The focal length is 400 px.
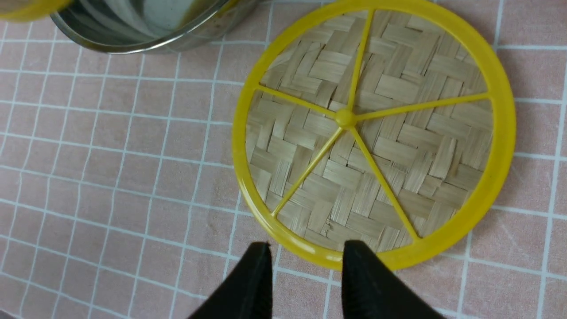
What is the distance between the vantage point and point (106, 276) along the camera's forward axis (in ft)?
1.38

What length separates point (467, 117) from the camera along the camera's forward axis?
0.950 feet

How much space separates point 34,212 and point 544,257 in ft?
1.70

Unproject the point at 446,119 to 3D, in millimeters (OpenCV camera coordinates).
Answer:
(112, -34, 292)

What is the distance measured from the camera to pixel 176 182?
1.326 feet

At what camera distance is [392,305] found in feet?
0.26

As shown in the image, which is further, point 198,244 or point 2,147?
point 2,147

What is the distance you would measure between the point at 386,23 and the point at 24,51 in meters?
0.48

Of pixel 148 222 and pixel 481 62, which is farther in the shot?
pixel 148 222

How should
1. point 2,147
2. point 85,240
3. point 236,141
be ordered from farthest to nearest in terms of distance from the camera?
1. point 2,147
2. point 85,240
3. point 236,141

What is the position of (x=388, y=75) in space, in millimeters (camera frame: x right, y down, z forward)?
(74, -70, 308)

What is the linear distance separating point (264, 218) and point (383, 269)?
251mm

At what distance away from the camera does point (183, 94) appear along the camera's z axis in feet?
1.37

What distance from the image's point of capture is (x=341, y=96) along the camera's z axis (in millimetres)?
316

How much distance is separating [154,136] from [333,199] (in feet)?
0.71

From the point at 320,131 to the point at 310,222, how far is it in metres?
0.07

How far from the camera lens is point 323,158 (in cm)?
31.7

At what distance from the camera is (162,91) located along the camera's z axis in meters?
0.43

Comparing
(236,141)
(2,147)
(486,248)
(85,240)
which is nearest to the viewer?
(486,248)

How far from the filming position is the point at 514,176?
0.29m

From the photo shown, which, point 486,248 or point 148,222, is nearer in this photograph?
point 486,248

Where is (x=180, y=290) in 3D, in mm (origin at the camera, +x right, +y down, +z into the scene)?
(-107, 118, 384)

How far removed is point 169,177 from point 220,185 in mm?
62
